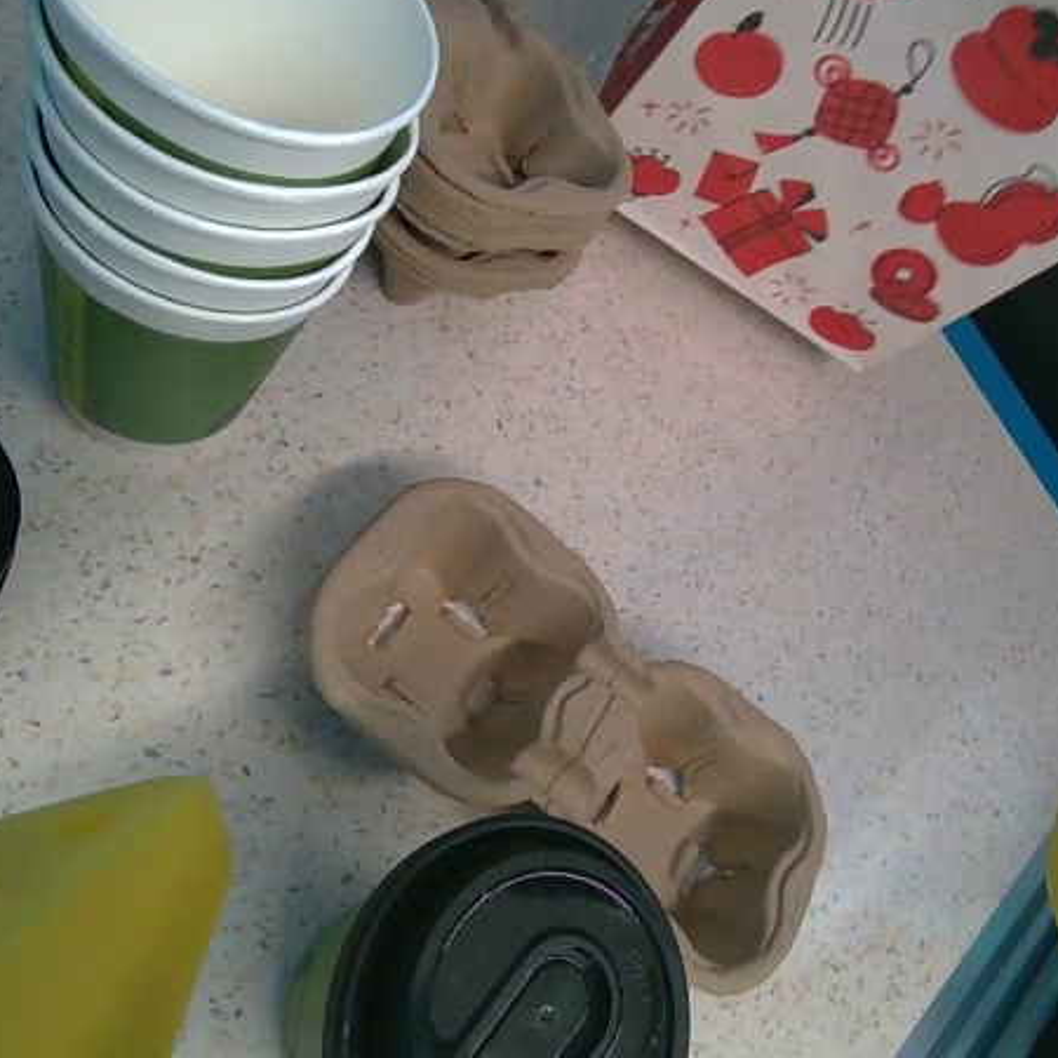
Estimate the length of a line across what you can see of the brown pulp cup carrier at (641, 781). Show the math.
Physical size ≈ 21.0 cm
Edge pixels: (351, 545), (802, 912)
Size in the image = sqrt((802 - 351)^2 + (912 - 545)^2) = 581 px
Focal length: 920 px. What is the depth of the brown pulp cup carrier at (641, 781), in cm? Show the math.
Distance = focal length * physical size / size in the image = 920 * 21.0 / 581 = 33.3 cm
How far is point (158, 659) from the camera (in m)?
0.299
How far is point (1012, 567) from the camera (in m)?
0.585
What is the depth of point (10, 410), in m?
0.307
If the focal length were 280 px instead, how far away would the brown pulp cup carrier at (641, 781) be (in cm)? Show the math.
Distance = focal length * physical size / size in the image = 280 * 21.0 / 581 = 10.1 cm
